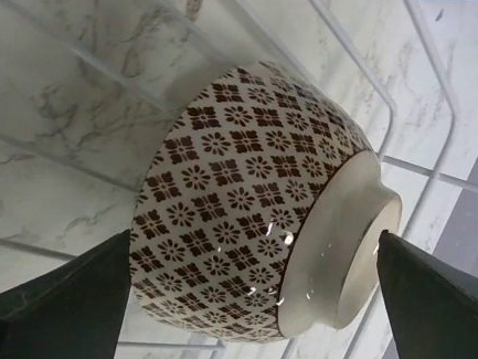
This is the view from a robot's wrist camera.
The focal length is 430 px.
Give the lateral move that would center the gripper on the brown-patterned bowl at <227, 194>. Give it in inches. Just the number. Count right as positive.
-0.3

